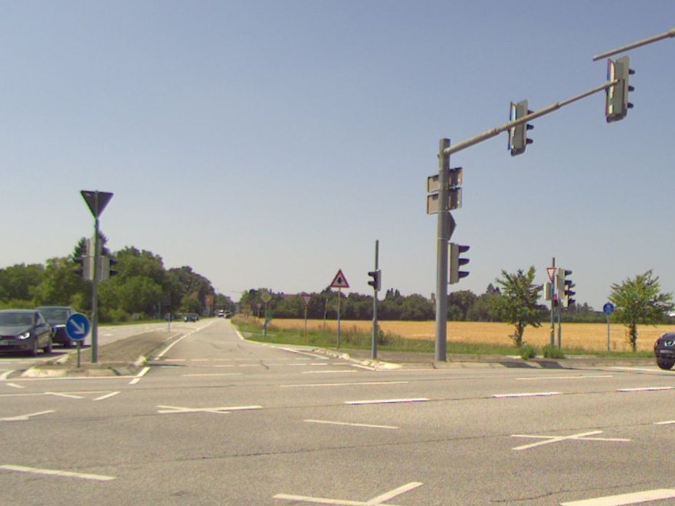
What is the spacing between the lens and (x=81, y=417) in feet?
32.1

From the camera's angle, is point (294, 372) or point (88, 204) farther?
point (88, 204)

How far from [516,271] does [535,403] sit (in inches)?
1573

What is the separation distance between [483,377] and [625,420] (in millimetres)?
5976

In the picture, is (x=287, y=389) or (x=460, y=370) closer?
(x=287, y=389)

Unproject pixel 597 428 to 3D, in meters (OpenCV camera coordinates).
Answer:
(3.24, 2.09, 9.01)

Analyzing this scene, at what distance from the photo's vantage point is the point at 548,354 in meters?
23.1

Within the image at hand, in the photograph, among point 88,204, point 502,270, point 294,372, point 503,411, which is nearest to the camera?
point 503,411

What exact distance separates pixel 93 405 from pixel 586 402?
7299 mm

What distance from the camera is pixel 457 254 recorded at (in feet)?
73.7

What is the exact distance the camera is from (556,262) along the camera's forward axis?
28678mm

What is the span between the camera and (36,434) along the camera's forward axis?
28.0ft

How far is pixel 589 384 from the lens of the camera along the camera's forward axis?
14.0 meters

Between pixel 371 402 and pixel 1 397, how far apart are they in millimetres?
5503

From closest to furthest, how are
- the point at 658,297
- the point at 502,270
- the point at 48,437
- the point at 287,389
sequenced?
1. the point at 48,437
2. the point at 287,389
3. the point at 658,297
4. the point at 502,270

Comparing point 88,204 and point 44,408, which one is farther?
point 88,204

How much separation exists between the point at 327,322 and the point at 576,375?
54.7 m

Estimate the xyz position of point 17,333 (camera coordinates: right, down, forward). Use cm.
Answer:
(-985, 246, 2507)

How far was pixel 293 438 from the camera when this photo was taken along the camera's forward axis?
27.4 ft

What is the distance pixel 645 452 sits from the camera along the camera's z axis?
747 cm

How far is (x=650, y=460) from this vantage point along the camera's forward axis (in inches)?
280

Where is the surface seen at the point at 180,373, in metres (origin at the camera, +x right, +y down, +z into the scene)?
(-3.28, 2.48, 16.60)

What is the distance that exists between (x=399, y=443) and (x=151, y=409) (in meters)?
3.99
